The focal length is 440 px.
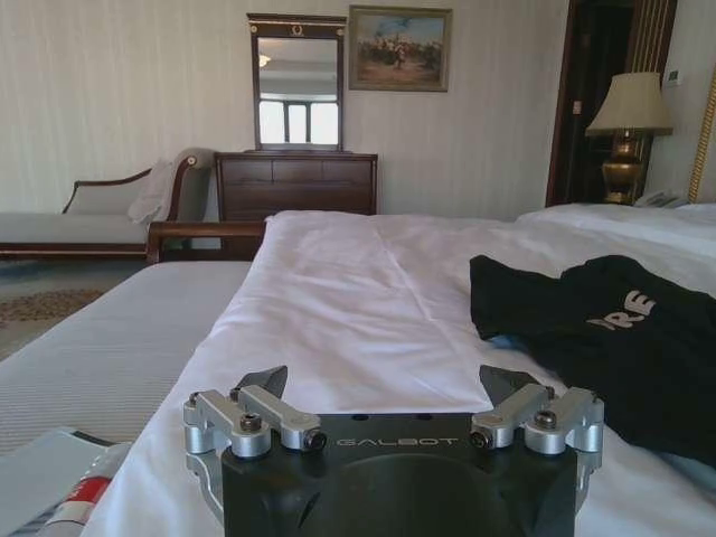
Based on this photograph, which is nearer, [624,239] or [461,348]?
[461,348]

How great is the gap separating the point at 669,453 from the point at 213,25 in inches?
150.73

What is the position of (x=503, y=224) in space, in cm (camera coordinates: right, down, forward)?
(53.6, -18.7, 163.8)

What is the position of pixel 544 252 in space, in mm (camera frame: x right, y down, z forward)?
(452, -55, 1078)

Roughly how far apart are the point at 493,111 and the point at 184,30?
2.51m

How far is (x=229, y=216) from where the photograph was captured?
10.469 ft

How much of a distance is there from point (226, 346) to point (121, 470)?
0.640 feet

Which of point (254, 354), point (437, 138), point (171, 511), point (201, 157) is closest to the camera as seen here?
point (171, 511)

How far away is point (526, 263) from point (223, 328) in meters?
0.67

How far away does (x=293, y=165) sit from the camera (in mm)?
3152

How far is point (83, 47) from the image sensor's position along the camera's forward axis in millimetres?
3251

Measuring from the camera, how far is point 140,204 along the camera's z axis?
3.12m

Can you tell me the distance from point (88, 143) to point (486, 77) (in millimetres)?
3207

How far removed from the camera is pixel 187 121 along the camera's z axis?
3450mm

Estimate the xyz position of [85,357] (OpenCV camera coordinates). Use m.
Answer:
(-0.545, 0.164, 0.870)

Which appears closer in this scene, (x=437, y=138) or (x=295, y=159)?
(x=295, y=159)

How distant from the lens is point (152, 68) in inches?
131.12

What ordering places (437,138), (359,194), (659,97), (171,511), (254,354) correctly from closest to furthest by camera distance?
1. (171,511)
2. (254,354)
3. (659,97)
4. (359,194)
5. (437,138)

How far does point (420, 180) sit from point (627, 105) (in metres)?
1.66

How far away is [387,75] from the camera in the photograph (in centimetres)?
350.5

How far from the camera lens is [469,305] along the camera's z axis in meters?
0.67

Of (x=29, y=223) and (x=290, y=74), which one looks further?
(x=290, y=74)

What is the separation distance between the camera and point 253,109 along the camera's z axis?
3.47m
